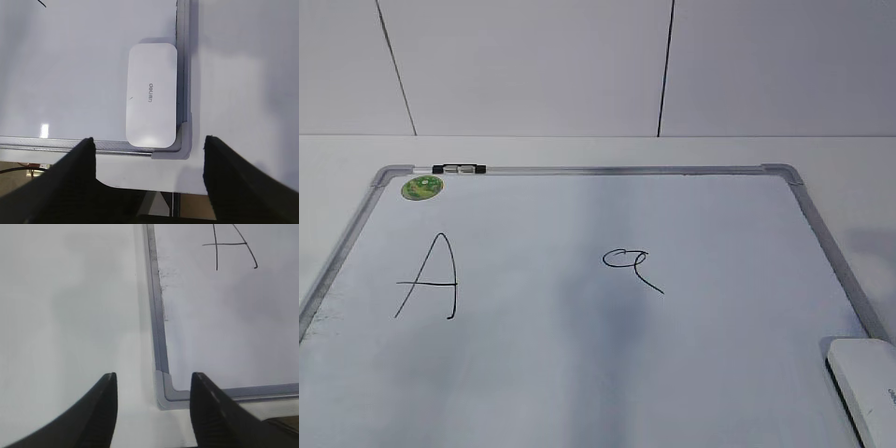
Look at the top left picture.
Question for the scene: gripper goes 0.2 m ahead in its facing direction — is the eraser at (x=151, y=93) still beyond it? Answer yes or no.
No.
